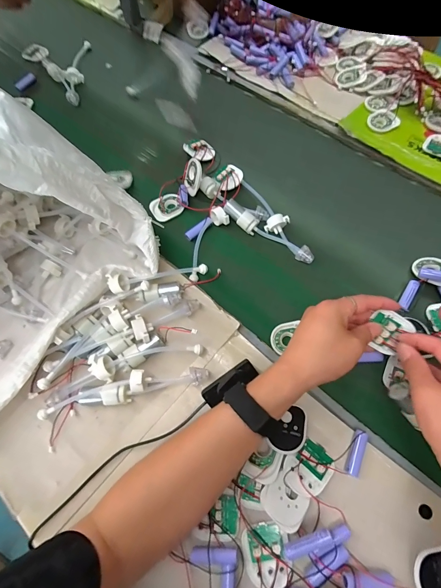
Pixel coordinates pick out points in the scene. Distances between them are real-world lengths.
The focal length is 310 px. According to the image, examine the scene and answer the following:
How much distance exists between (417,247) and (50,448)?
71.2 cm

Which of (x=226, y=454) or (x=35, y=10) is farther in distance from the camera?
(x=35, y=10)

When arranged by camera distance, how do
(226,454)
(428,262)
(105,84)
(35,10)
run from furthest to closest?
(35,10) → (105,84) → (428,262) → (226,454)

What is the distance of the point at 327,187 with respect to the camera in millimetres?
647

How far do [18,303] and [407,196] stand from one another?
71.2 centimetres

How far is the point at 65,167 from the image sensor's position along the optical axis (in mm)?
346

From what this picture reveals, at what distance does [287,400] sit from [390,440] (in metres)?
0.173

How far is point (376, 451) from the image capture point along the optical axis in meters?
0.367

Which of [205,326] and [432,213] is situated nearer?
[205,326]

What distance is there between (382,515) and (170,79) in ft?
2.457

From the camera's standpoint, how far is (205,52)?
721mm

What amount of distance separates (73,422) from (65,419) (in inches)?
0.44

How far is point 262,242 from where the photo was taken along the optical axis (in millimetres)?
499

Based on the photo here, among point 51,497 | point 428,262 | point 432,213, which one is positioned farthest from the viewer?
point 432,213

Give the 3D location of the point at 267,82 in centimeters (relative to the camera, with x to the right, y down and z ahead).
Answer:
(10.0, -45.1, 66.7)

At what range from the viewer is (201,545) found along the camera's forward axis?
13.15 inches

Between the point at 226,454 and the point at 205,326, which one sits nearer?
the point at 226,454

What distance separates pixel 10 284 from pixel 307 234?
1.490 ft

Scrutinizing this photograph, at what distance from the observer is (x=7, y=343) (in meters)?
0.442

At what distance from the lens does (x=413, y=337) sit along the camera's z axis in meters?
0.336

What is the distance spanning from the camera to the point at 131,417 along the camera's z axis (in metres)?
0.405

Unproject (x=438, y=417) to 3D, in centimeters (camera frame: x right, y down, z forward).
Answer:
(19.4, 11.0, 27.8)

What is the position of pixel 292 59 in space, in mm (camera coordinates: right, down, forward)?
(157, -509, 678)
